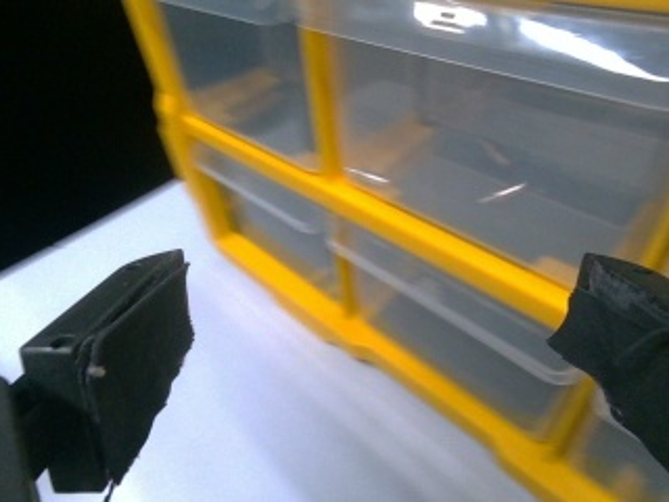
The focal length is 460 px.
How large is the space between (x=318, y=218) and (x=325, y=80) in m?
0.066

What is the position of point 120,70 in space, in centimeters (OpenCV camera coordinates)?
(-21.0, -17.8, 44.2)

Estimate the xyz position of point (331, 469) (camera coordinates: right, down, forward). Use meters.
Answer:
(-0.002, 0.109, 0.226)

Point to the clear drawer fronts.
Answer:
[475, 314]

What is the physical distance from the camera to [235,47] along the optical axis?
0.654 ft

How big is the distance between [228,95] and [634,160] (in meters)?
0.179

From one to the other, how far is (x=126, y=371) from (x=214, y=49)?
0.602 ft

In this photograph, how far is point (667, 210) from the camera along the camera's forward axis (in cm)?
10.7

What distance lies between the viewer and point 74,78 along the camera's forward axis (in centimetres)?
41.6

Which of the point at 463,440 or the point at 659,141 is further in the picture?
the point at 463,440

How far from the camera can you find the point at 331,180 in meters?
0.201

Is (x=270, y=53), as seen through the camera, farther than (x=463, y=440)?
No

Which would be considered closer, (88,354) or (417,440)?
(88,354)

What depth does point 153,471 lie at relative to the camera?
0.236 m

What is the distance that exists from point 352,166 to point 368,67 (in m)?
0.045

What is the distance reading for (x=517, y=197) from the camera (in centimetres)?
13.9

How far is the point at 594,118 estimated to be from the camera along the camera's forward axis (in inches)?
4.34

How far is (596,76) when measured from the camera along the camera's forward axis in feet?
0.309
